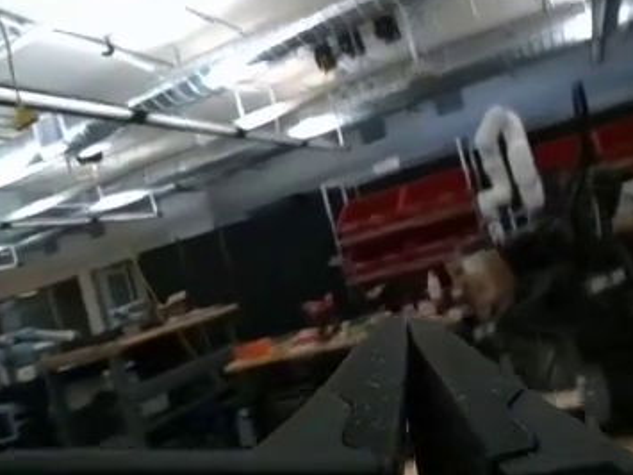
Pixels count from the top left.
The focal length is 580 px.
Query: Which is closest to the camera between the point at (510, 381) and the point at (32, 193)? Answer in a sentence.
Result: When the point at (510, 381) and the point at (32, 193) are compared by distance to the camera, the closer is the point at (510, 381).
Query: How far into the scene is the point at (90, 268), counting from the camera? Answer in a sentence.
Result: From the lens, the point at (90, 268) is about 17.6 ft away.
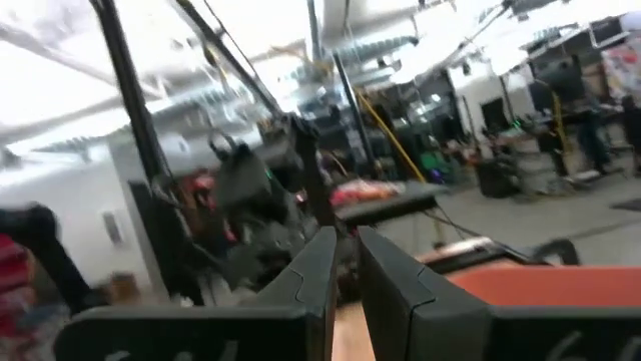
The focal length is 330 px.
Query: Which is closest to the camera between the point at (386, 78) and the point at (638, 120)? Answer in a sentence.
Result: When the point at (386, 78) and the point at (638, 120) are compared by distance to the camera, the closer is the point at (638, 120).
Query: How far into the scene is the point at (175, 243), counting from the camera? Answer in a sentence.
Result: From the lens, the point at (175, 243) is about 2.4 ft away.
